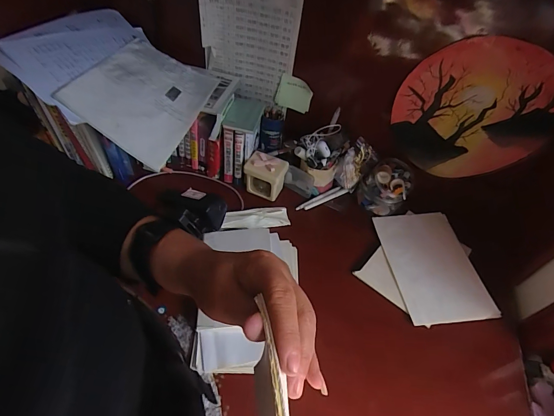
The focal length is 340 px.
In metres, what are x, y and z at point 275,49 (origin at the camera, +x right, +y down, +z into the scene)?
(-0.004, -0.353, 0.752)

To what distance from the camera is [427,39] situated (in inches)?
52.25

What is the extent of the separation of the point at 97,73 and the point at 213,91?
23.4 cm

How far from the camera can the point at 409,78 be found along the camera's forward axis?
2.341 ft

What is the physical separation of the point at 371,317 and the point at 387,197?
28.2cm

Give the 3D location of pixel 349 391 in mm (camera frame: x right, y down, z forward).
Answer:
(129, 322, 596)

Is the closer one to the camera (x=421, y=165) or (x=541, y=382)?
(x=541, y=382)

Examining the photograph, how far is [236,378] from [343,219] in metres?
0.433

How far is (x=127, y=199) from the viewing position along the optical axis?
406 mm

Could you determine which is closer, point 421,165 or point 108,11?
point 108,11

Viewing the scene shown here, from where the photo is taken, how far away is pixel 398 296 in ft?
2.272

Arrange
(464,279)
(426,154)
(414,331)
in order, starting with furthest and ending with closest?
(426,154), (464,279), (414,331)

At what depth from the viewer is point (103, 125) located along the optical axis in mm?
591

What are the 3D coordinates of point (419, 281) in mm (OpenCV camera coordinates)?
(299, 155, 711)

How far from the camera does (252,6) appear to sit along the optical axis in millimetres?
693

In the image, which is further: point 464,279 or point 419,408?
point 464,279

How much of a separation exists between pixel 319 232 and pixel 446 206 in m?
0.329

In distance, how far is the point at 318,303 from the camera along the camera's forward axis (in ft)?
2.198

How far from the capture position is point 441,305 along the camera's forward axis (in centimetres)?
68.4

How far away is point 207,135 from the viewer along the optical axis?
0.797 meters

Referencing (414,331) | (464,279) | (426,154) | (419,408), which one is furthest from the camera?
(426,154)

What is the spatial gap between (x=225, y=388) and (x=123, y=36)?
74.1 cm

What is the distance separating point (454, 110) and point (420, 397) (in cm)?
57.8
